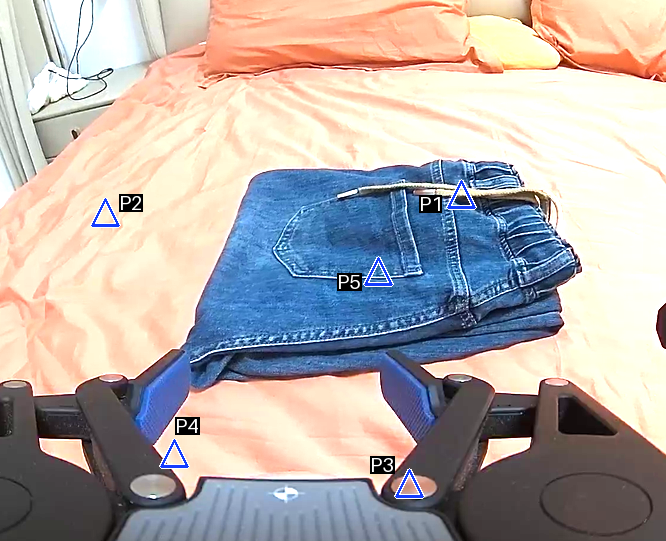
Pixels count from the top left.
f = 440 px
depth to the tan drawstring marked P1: 41.7 centimetres
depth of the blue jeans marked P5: 39.2 centimetres
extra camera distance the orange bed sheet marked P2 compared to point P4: 25.3 centimetres
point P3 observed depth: 6.3 centimetres
